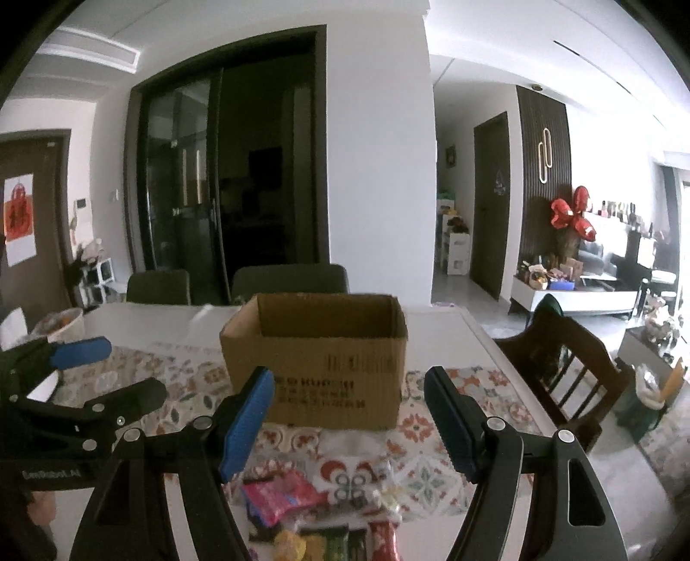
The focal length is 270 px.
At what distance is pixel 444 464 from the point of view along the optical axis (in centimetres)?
27.8

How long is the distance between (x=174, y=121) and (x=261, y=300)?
1.86 m

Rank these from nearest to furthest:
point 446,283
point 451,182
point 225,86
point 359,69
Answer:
point 359,69 → point 225,86 → point 446,283 → point 451,182

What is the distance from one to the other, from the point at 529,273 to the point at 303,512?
2428mm

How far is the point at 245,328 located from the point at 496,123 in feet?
10.61

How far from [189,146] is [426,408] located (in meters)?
1.97

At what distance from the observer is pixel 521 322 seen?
84.50 inches

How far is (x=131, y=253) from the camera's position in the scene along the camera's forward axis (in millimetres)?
1518

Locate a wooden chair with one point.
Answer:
(560, 367)

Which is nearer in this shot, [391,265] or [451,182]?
[391,265]

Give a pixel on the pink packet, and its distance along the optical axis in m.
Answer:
[280,496], 0.221 m

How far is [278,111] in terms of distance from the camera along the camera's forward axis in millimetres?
1352

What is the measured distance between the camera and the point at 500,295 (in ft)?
8.57

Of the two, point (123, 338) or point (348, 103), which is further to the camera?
point (348, 103)

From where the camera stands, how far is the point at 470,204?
10.682 ft

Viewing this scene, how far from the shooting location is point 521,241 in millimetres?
2124

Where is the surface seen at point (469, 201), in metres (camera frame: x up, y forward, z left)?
(1.333, 3.281, -1.675)

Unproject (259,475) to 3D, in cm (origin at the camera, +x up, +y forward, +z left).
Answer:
(-22.3, 26.6, 11.3)

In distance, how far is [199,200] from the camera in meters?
1.50
